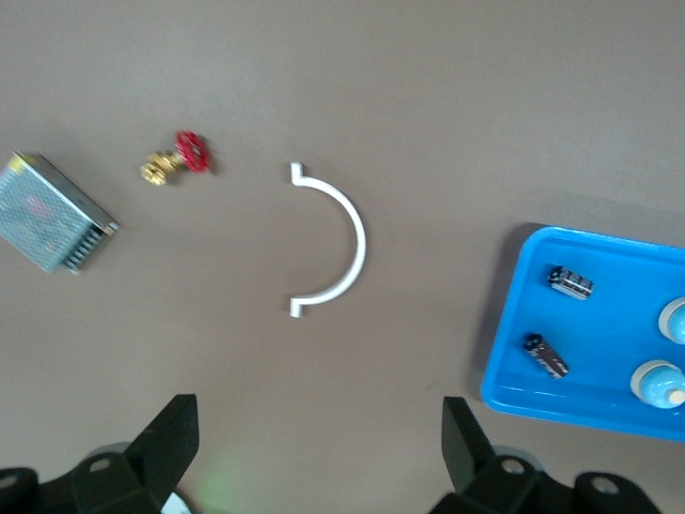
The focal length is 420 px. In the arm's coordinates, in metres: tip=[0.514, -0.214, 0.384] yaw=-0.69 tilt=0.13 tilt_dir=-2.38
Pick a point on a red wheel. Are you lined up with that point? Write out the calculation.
Red wheel: at (191, 147)
Spot straight below the gripper: (342, 244)
Error right in the picture ≈ -0.174 m
Error up in the picture ≈ 0.125 m
Picture right, in the arm's axes = (cos(yaw), sin(yaw)) = (cos(-0.69), sin(-0.69)) = (0.771, -0.637)
Picture up, in the arm's axes = (-sin(yaw), cos(yaw)) = (0.637, 0.771)
Move = error right × picture right + error up × picture up = -0.174 × (0.771, -0.637) + 0.125 × (0.637, 0.771) = (-0.055, 0.207) m
Goal = tip + move = (0.514, -0.214) + (-0.055, 0.207) = (0.459, -0.007) m
Length of the move = √((-0.055)² + 0.207²) = 0.214 m
Lined up (within 0.02 m)? 0.214 ≥ 0.02, so no
